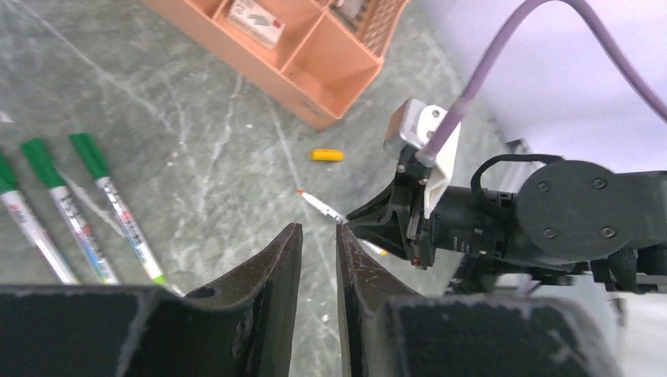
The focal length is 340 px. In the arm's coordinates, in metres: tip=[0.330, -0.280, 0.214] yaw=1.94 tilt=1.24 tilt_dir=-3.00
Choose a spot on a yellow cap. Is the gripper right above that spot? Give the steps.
Yellow cap: pixel (320, 155)
Spot straight below the gripper: (203, 260)
Error right in the image ≈ 0.116 m
Error up in the image ≈ 0.129 m
Image right, in the arm's axes = (cos(yaw), sin(yaw)) = (cos(1.94), sin(1.94)) = (-0.361, 0.933)
Image up, in the arm's axes = (-sin(yaw), cos(yaw)) = (-0.933, -0.361)
Move = error right · image right + error up · image up = 0.116 · (-0.361, 0.933) + 0.129 · (-0.933, -0.361) = (-0.162, 0.062) m
Goal = tip + move = (0.330, -0.280) + (-0.162, 0.062) = (0.168, -0.218) m
Length of the move = √((-0.162)² + 0.062²) = 0.173 m
Lined up (within 0.02 m)? 0.173 ≥ 0.02, so no
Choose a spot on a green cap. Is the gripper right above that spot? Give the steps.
Green cap: pixel (33, 148)
Spot straight below the gripper: (203, 260)
Error right in the image ≈ -0.136 m
Error up in the image ≈ 0.074 m
Image right, in the arm's axes = (cos(yaw), sin(yaw)) = (cos(1.94), sin(1.94)) = (-0.361, 0.933)
Image up, in the arm's axes = (-sin(yaw), cos(yaw)) = (-0.933, -0.361)
Move = error right · image right + error up · image up = -0.136 · (-0.361, 0.933) + 0.074 · (-0.933, -0.361) = (-0.020, -0.154) m
Goal = tip + move = (0.330, -0.280) + (-0.020, -0.154) = (0.310, -0.434) m
Length of the move = √((-0.020)² + (-0.154)²) = 0.155 m
Lined up (within 0.02 m)? 0.155 ≥ 0.02, so no
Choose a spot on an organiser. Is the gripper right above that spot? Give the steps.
Organiser: pixel (315, 71)
Spot straight below the gripper: (203, 260)
Error right in the image ≈ 0.101 m
Error up in the image ≈ 0.233 m
Image right, in the arm's axes = (cos(yaw), sin(yaw)) = (cos(1.94), sin(1.94)) = (-0.361, 0.933)
Image up, in the arm's axes = (-sin(yaw), cos(yaw)) = (-0.933, -0.361)
Move = error right · image right + error up · image up = 0.101 · (-0.361, 0.933) + 0.233 · (-0.933, -0.361) = (-0.254, 0.010) m
Goal = tip + move = (0.330, -0.280) + (-0.254, 0.010) = (0.076, -0.270) m
Length of the move = √((-0.254)² + 0.010²) = 0.254 m
Lined up (within 0.02 m)? 0.254 ≥ 0.02, so no
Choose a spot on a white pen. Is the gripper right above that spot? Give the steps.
White pen: pixel (318, 204)
Spot straight below the gripper: (203, 260)
Error right in the image ≈ 0.122 m
Error up in the image ≈ 0.071 m
Image right, in the arm's axes = (cos(yaw), sin(yaw)) = (cos(1.94), sin(1.94)) = (-0.361, 0.933)
Image up, in the arm's axes = (-sin(yaw), cos(yaw)) = (-0.933, -0.361)
Move = error right · image right + error up · image up = 0.122 · (-0.361, 0.933) + 0.071 · (-0.933, -0.361) = (-0.110, 0.088) m
Goal = tip + move = (0.330, -0.280) + (-0.110, 0.088) = (0.220, -0.192) m
Length of the move = √((-0.110)² + 0.088²) = 0.141 m
Lined up (within 0.02 m)? 0.141 ≥ 0.02, so no
